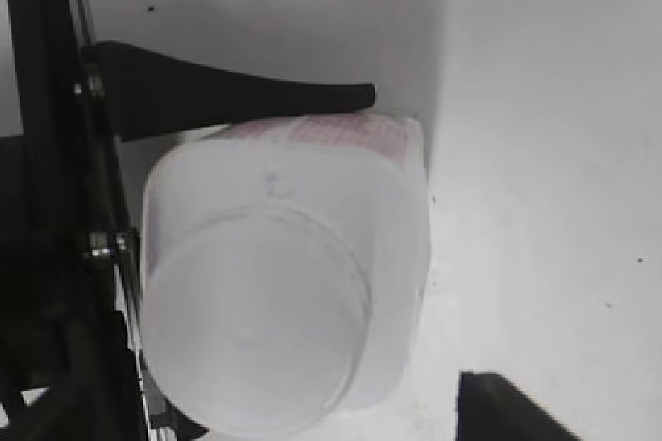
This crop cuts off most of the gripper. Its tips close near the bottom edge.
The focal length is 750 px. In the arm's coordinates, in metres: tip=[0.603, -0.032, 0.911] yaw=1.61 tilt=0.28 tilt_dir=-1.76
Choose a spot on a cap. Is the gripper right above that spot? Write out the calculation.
Cap: at (258, 318)
Going straight down, the gripper lands at: (284, 415)
Gap right in the picture ≈ -0.004 m
Gap up in the picture ≈ 0.016 m
Picture right, in the arm's axes = (cos(yaw), sin(yaw)) = (cos(1.61), sin(1.61)) = (-0.039, 0.999)
Picture up, in the arm's axes = (-sin(yaw), cos(yaw)) = (-0.999, -0.039)
Move = gap right × picture right + gap up × picture up = -0.004 × (-0.039, 0.999) + 0.016 × (-0.999, -0.039) = (-0.016, -0.005) m
Goal = tip + move = (0.603, -0.032) + (-0.016, -0.005) = (0.587, -0.037) m
Length of the move = √((-0.016)² + (-0.005)²) = 0.017 m
Lined up (within 0.02 m)? 0.017 < 0.02, so yes
